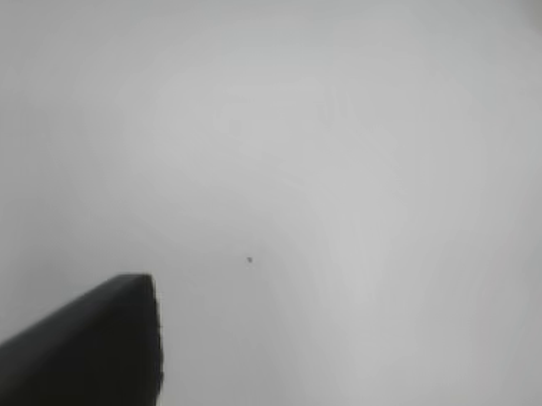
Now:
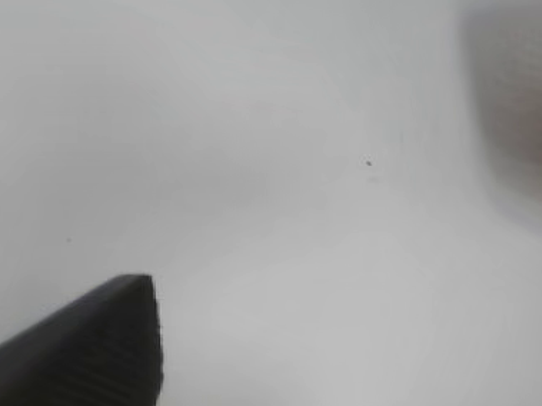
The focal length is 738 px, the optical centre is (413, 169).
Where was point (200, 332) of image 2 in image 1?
[192, 161]
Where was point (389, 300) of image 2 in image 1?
[403, 130]
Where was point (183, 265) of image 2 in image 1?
[168, 82]
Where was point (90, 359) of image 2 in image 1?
on the gripper
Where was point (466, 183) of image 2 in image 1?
out of view
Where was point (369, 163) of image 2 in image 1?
out of view
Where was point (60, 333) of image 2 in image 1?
on the gripper
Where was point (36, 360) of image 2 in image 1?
on the gripper
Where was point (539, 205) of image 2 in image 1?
out of view
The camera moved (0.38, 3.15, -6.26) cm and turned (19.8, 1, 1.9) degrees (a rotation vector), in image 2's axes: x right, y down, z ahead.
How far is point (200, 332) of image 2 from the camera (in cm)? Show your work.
Match in image 1: (192, 161)
Lens distortion: small
Without the rotation = (192, 161) rotated by (-19.8, -1, -1.9) degrees = (168, 435)
Disparity in y = 435 - 332 = 103 px
Pixels from centre = 435 - 169 = 266 px
Depth = (focal length * move down - pixels from centre * move ahead) / disparity = (738 * 3.15 - 266 * (-6.26)) / 103 = (2324.7 - (-1665.16)) / 103 = 3989.86 / 103 = 38.7 cm
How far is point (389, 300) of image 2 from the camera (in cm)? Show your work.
Match in image 1: (403, 130)
Lens distortion: small
Without the rotation = (403, 130) rotated by (-19.8, -1, -1.9) degrees = (392, 392)
Disparity in y = 392 - 300 = 92 px
Pixels from centre = 392 - 169 = 223 px
Depth = (focal length * move down - pixels from centre * move ahead) / disparity = (738 * 3.15 - 223 * (-6.26)) / 92 = (2324.7 - (-1395.98)) / 92 = 3720.68 / 92 = 40.4 cm
